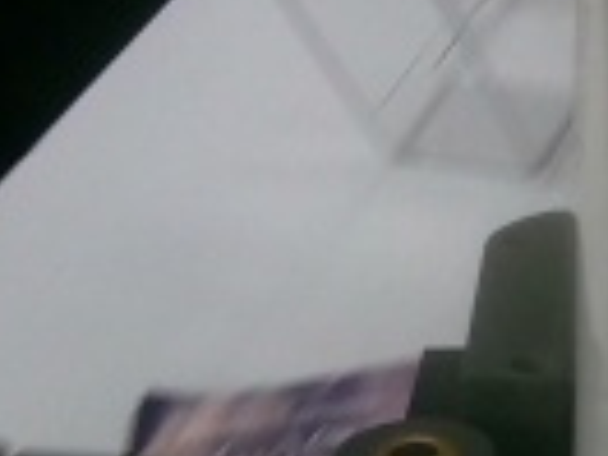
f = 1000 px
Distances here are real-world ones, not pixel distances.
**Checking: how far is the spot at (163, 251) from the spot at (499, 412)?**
40.8 cm

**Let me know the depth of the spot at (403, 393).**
32.1 cm

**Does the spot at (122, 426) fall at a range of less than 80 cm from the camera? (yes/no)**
yes

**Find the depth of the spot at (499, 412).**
7.6 cm

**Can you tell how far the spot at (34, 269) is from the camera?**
52.0 cm

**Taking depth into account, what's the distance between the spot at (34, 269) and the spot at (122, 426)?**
13.1 cm

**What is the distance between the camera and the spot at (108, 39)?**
155.2 cm

